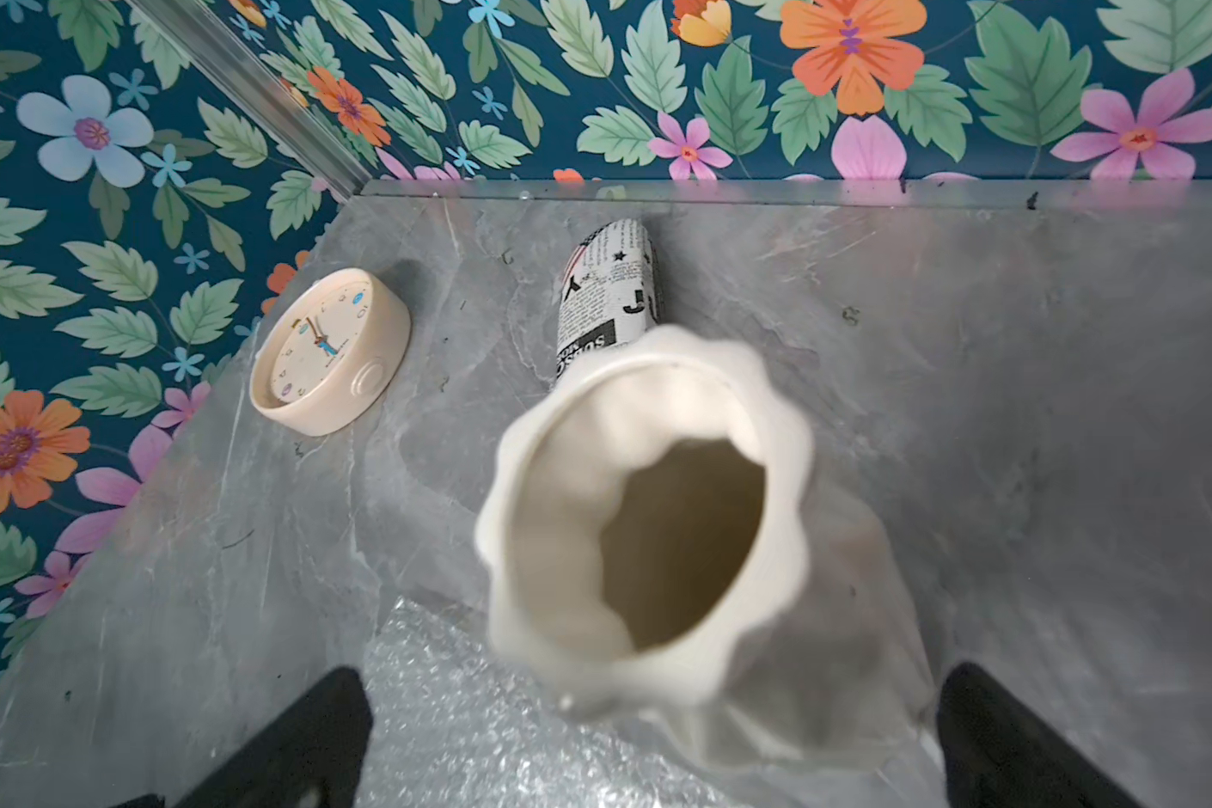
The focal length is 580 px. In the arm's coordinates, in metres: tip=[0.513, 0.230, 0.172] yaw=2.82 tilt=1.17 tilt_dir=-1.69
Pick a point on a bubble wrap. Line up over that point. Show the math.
Bubble wrap: pixel (511, 801)
Spot straight below the gripper: (636, 697)
Offset right in the image ≈ -0.129 m
Offset up in the image ≈ -0.004 m
Image right, in the arm's axes = (cos(yaw), sin(yaw)) = (cos(2.82), sin(2.82)) = (-0.949, 0.316)
Image up, in the arm's axes = (-sin(yaw), cos(yaw)) = (-0.316, -0.949)
Move = offset right × image right + offset up × image up = -0.129 × (-0.949, 0.316) + (-0.004) × (-0.316, -0.949) = (0.124, -0.037) m
Target = tip + move = (0.513, 0.230) + (0.124, -0.037) = (0.637, 0.193) m
Distance to move = √(0.124² + (-0.037)²) = 0.129 m
Lined up before moving (within 0.02 m)? 0.129 ≥ 0.02, so no
